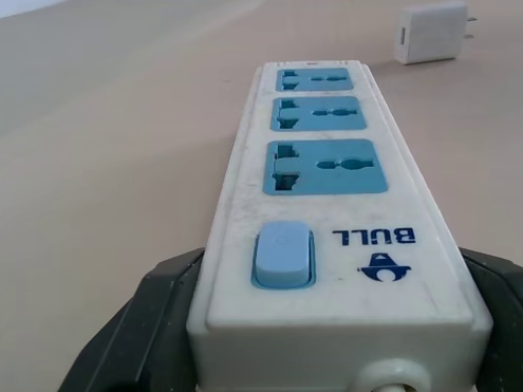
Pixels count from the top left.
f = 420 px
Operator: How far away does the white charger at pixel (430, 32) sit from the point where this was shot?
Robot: 28.8cm.
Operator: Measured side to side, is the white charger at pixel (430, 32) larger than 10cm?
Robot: No.
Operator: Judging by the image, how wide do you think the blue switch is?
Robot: 1.2cm.
